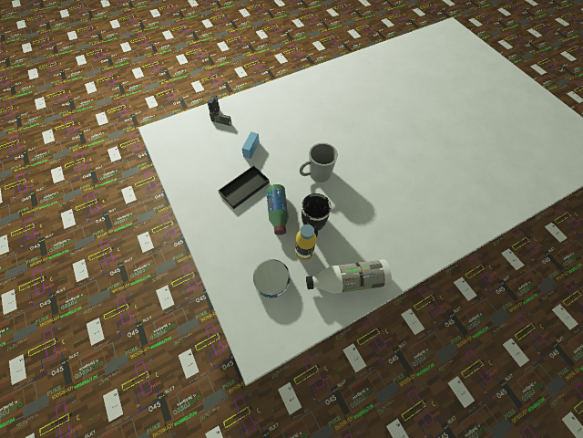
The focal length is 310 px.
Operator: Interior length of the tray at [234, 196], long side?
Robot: 12.2 cm
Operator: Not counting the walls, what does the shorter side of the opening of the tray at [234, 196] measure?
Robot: 6.2 cm
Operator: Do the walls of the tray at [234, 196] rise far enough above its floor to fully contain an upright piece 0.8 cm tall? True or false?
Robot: true
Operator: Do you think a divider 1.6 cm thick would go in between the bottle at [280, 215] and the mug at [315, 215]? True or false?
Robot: true
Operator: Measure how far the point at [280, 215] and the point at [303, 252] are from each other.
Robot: 11.4 cm
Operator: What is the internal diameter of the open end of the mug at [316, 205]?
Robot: 6.6 cm
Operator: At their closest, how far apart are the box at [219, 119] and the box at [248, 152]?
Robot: 8.9 cm
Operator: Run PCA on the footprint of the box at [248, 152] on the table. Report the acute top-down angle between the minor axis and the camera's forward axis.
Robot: 71 degrees
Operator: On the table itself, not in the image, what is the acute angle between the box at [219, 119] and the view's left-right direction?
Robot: 17 degrees
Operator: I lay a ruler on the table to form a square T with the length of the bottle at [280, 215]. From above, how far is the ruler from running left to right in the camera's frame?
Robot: 8 degrees
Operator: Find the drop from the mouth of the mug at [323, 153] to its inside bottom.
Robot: 7.9 cm
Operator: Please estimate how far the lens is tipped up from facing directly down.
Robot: 28 degrees
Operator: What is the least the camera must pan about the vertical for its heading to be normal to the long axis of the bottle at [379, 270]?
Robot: 8 degrees
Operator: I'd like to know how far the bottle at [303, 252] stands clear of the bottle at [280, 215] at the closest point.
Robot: 4.0 cm
